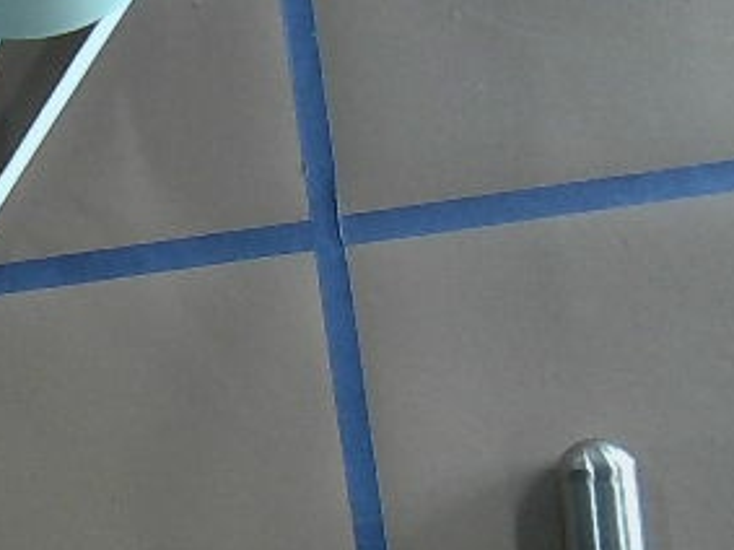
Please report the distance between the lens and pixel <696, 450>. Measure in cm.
Close to 39.5cm.
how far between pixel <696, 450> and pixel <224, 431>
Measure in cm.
15.0cm
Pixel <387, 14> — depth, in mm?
Pixel <387, 14> sits about 401mm away.
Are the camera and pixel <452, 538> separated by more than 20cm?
yes
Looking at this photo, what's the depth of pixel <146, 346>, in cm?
Approximately 38.1cm.
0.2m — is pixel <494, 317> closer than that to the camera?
no
